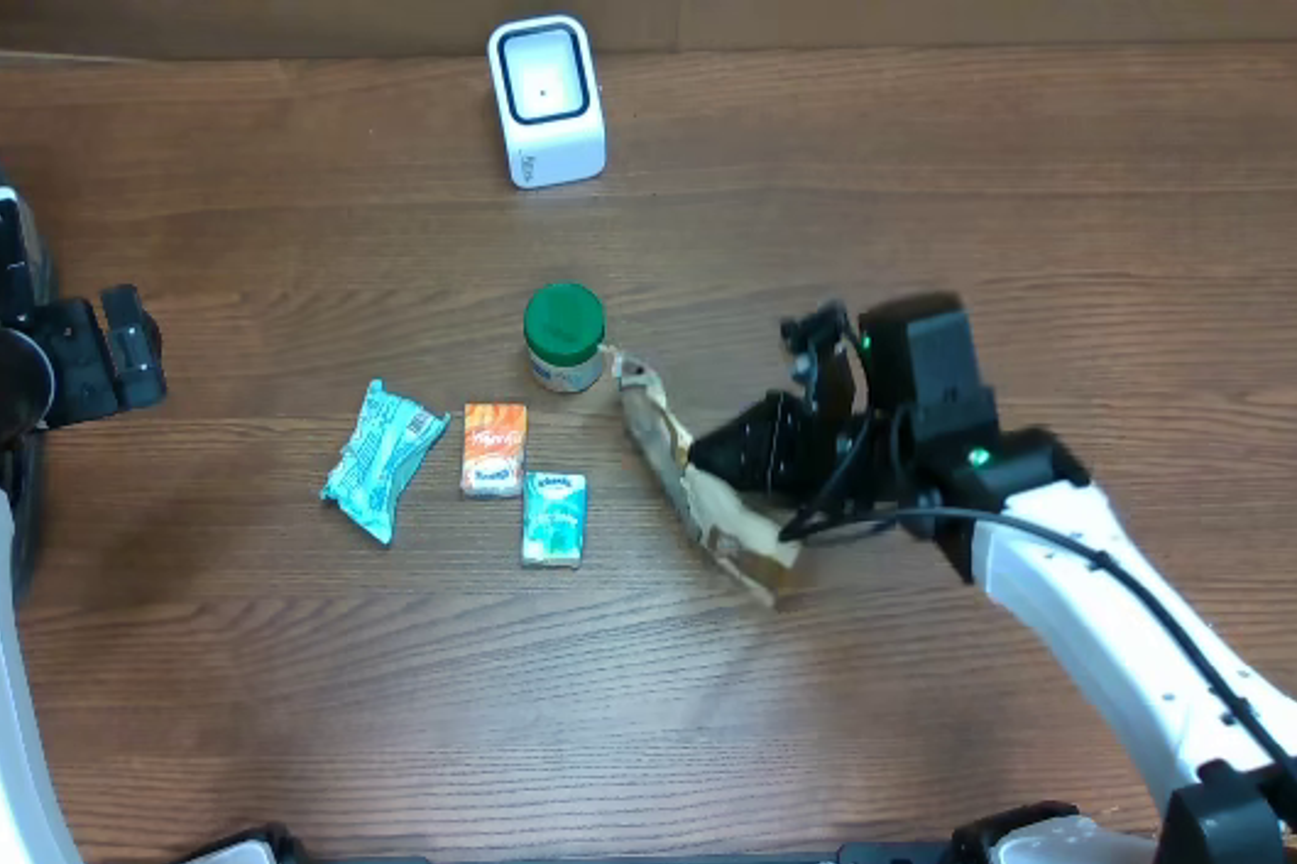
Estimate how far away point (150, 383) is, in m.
0.635
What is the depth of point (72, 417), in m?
0.611
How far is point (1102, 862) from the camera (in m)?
0.571
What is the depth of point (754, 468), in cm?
71.5
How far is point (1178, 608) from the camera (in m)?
0.500
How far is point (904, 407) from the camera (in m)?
0.659
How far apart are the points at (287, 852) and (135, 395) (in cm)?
29.8
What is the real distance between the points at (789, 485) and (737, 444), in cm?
8.1
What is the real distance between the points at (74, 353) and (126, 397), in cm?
3.9
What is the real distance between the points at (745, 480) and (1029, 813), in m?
0.273
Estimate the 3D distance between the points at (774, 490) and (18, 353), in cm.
43.7
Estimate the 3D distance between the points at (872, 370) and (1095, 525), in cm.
16.6
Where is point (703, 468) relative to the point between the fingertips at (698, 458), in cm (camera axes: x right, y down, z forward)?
0.2, 0.7, -1.4
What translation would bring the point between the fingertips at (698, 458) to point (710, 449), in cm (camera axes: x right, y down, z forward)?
0.7, -0.7, -1.5
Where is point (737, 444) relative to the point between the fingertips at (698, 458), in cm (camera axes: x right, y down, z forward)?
2.6, -1.1, -1.9
